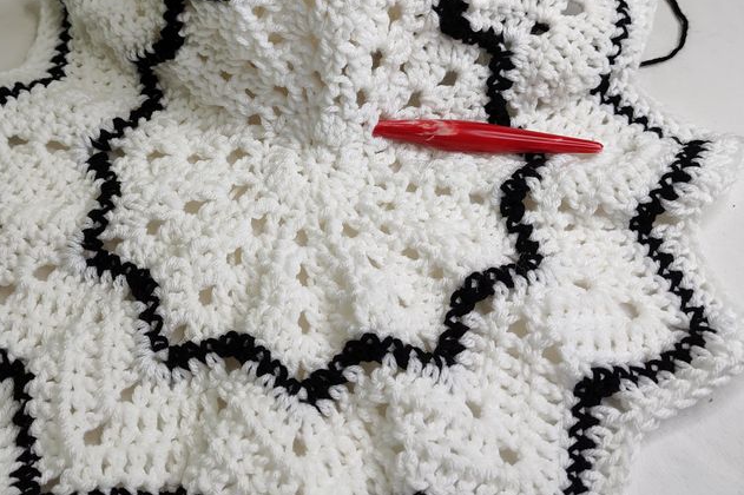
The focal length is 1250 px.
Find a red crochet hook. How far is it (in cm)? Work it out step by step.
Position in the image: (480, 137)
Edges: (374, 127), (600, 146)
Span in the image = sqrt((600 - 374)^2 + (146 - 127)^2) = 227 px
Physical span ≈ 11.4 cm
Distance = focal length * physical span / span in the image = 1250 * 11.4 / 227 = 62.8 cm
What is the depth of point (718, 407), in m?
0.561
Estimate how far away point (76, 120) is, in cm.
66.0
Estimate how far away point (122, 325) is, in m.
0.592
